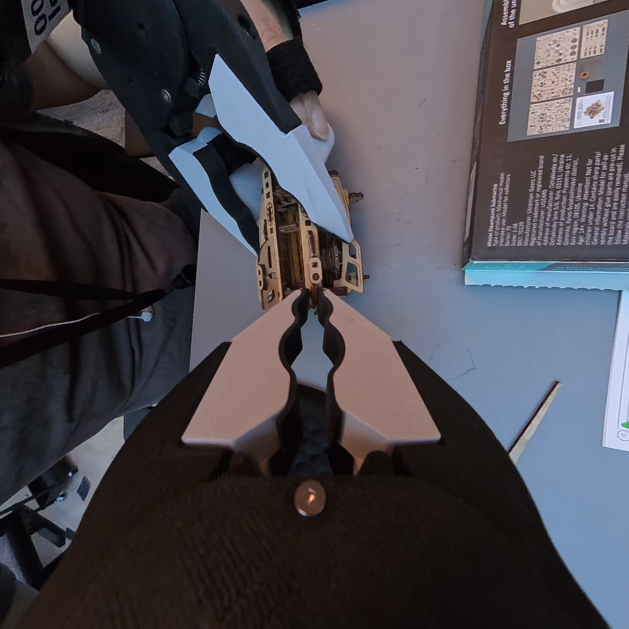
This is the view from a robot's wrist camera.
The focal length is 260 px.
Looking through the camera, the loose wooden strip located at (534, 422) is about 7 in away.
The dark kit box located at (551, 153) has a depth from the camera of 5 in.
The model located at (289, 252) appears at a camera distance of 6 in.
